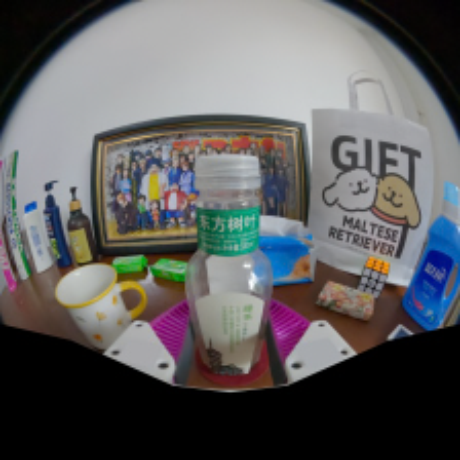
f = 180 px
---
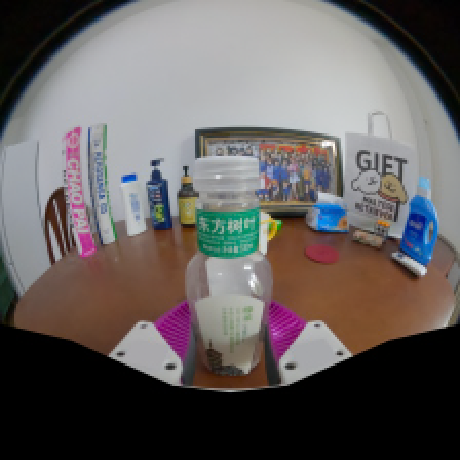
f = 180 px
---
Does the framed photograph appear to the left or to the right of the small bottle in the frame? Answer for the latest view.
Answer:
Right.
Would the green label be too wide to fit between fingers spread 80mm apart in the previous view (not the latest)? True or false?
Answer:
False.
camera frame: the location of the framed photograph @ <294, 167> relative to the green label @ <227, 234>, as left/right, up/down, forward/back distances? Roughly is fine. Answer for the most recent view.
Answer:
249mm right, 242mm up and 543mm forward.
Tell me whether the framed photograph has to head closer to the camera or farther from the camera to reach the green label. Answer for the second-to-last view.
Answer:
Closer.
